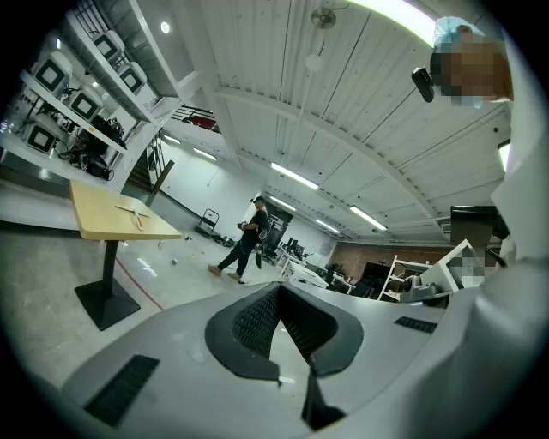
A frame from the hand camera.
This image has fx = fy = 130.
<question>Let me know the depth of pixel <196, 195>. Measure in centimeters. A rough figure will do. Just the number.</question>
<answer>449</answer>
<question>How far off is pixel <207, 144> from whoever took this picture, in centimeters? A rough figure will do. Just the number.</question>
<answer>419</answer>
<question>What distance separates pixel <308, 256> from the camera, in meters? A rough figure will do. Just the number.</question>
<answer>4.24</answer>
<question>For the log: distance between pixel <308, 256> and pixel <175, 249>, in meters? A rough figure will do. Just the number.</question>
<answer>3.73</answer>
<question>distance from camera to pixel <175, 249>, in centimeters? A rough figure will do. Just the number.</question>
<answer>189</answer>
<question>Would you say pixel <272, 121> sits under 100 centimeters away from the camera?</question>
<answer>no</answer>
